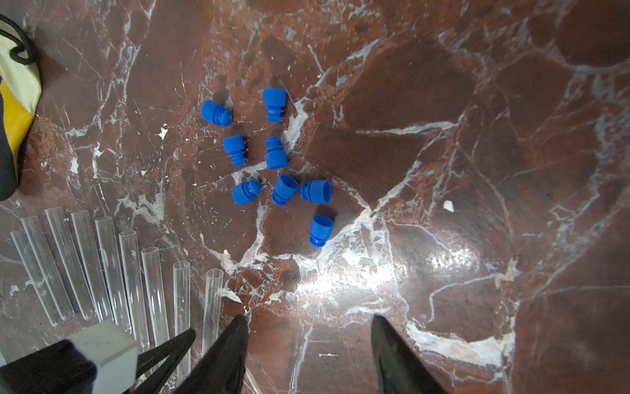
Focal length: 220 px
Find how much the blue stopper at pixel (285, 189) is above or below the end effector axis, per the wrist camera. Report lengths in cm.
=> up 2.2 cm
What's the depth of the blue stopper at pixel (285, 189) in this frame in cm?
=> ~16.0 cm
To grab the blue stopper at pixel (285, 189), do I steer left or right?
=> left
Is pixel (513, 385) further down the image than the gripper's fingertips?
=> yes
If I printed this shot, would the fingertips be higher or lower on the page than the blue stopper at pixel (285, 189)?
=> lower
